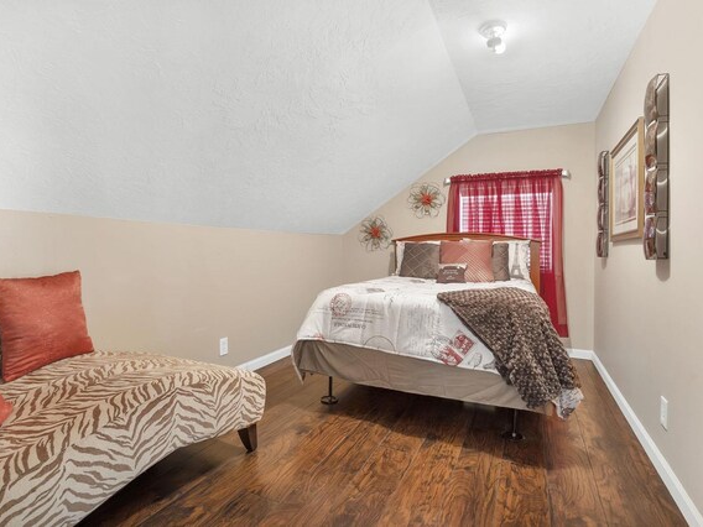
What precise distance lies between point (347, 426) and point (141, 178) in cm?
171

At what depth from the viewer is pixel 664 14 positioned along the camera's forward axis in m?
1.90

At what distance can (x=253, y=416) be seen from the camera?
1.91 meters

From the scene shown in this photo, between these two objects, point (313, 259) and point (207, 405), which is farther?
point (313, 259)

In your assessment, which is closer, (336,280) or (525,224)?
(525,224)

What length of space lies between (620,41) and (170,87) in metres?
2.50

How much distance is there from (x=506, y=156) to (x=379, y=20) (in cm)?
243

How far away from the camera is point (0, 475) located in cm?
105

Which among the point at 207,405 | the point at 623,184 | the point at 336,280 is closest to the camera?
the point at 207,405

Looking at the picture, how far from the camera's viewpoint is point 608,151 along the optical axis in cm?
310

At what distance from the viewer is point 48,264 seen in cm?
196

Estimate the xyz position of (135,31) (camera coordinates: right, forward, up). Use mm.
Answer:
(-782, 1476, 840)

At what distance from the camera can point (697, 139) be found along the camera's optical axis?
4.87 ft

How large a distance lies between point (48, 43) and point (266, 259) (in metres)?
2.26

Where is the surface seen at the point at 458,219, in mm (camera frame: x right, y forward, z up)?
(1090, 4175, 447)

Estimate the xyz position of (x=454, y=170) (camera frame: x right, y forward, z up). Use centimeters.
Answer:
(107, 423, 96)

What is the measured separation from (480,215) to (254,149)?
2503 mm

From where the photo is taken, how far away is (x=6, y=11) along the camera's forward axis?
1.22 m

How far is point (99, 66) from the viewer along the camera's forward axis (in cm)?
150

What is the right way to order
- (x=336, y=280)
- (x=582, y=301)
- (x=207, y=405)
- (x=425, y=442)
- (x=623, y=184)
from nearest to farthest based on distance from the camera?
1. (x=207, y=405)
2. (x=425, y=442)
3. (x=623, y=184)
4. (x=582, y=301)
5. (x=336, y=280)

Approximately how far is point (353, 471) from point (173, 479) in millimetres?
759

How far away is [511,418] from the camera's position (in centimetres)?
234

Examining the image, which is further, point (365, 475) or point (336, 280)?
point (336, 280)
